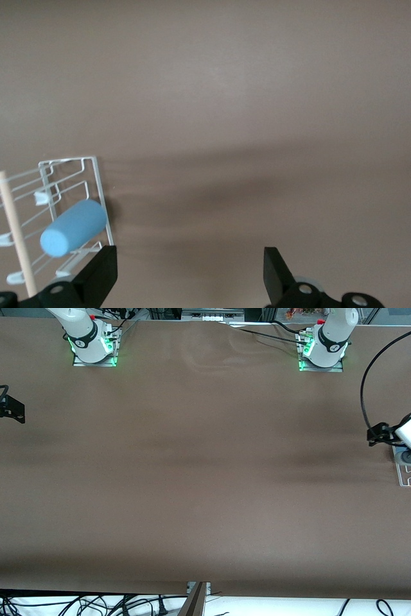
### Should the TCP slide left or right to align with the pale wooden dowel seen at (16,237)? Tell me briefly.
It's left for the pale wooden dowel seen at (16,237).

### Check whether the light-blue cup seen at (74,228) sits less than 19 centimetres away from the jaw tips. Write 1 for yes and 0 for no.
0

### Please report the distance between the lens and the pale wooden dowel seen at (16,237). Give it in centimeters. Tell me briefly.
Depth: 40.6 centimetres.

